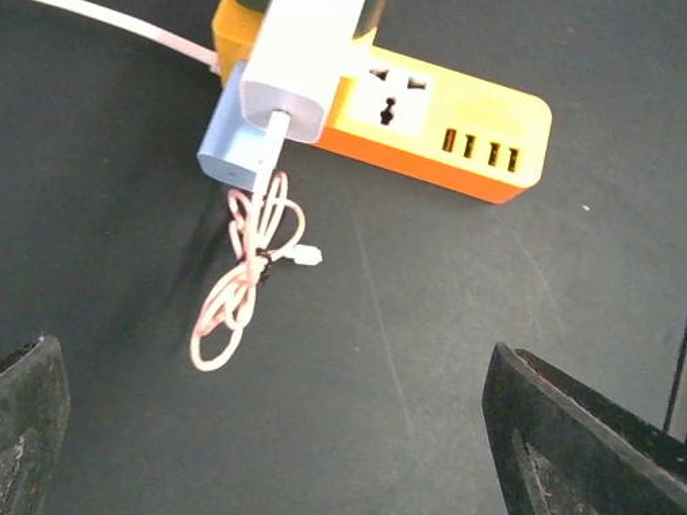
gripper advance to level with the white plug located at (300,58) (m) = 0.08
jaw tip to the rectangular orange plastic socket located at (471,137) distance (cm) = 20
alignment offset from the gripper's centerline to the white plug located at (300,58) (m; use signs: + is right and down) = 0.01, -0.04
